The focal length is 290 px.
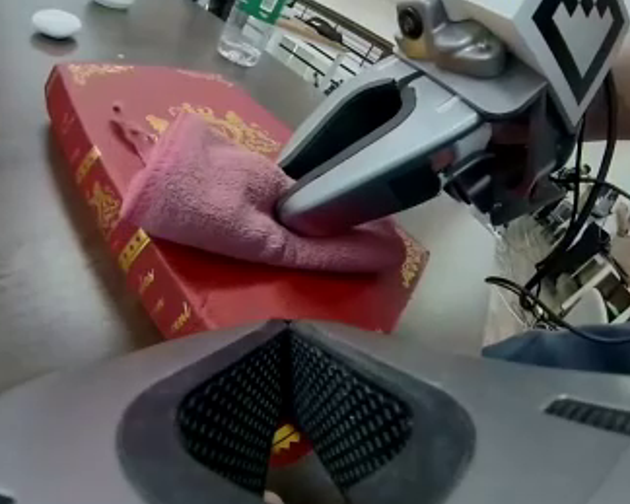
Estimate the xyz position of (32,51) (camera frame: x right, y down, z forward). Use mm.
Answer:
(-314, -200, 185)

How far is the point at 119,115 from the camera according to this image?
14.6 centimetres

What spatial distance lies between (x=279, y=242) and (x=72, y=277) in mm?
109

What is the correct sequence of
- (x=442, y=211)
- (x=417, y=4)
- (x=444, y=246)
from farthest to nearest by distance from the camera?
(x=442, y=211) > (x=444, y=246) > (x=417, y=4)

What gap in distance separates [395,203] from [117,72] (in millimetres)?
221

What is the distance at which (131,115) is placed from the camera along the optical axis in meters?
0.152

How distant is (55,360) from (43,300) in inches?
1.20

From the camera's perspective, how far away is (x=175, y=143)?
108mm

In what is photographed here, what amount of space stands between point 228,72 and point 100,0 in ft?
1.065

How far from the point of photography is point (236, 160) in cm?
12.6

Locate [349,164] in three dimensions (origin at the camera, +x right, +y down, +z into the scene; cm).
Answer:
(1.6, -3.8, 12.6)

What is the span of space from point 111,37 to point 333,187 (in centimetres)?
44.1

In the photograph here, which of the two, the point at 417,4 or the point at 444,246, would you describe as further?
the point at 444,246

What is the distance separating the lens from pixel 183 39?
16.37 inches

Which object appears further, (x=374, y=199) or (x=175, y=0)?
(x=175, y=0)

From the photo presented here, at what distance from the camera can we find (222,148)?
127mm

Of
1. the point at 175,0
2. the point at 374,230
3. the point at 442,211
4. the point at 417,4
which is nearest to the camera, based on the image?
the point at 417,4

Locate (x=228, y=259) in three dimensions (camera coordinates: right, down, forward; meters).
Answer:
(-0.039, 0.004, 0.131)

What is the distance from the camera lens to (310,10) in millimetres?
2201

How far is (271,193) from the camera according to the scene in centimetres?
13.5

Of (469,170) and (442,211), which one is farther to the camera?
(442,211)

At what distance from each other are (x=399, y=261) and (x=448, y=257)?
21.6cm

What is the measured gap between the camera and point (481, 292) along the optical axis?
0.354 metres
